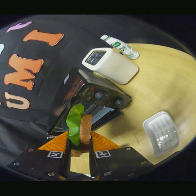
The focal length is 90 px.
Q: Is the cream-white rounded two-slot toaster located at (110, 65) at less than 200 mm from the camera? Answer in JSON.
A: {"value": false}
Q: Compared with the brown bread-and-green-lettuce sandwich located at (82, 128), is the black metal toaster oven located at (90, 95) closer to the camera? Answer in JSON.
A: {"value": false}
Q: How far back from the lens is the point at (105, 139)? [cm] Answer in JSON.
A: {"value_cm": 10.6}
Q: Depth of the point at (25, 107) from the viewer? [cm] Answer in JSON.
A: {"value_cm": 66.5}
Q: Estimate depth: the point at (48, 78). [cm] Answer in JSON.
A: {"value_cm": 56.7}
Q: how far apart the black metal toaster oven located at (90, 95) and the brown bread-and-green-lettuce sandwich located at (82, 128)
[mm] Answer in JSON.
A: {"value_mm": 106}
